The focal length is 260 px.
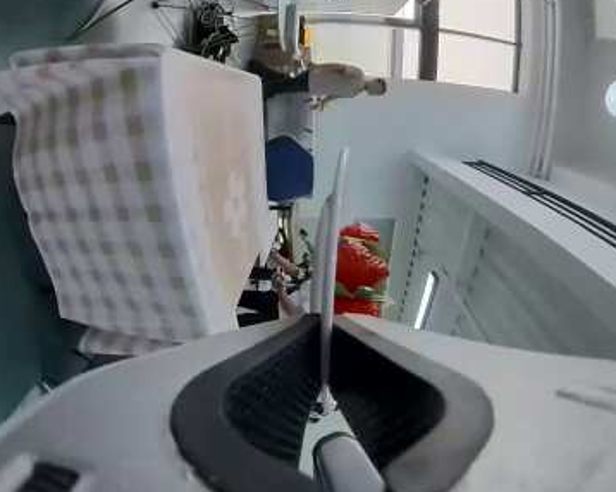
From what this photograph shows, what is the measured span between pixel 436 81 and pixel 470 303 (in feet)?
10.964

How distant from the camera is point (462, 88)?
3.283 metres

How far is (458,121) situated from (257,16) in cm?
352.0

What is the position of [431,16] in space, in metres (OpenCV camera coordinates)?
(2.015, -3.660, 2.900)

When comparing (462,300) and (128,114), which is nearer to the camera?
(128,114)

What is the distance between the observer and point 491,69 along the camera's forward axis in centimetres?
324.6

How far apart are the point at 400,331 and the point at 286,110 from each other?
4001 mm

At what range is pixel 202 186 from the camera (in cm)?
48.3

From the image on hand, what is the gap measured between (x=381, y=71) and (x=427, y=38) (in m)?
1.000

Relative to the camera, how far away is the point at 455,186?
262.2cm

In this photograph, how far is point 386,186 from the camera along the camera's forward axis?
4221 mm

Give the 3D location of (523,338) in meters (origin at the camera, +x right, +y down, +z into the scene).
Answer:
(1.911, 0.932, 1.938)

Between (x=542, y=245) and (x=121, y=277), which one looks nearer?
(x=121, y=277)

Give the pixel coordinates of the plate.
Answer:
[327,255]

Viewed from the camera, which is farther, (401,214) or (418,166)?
(401,214)

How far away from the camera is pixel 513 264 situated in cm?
210.2

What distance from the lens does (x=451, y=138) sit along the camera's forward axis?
3.695 meters

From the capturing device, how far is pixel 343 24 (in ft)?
10.327
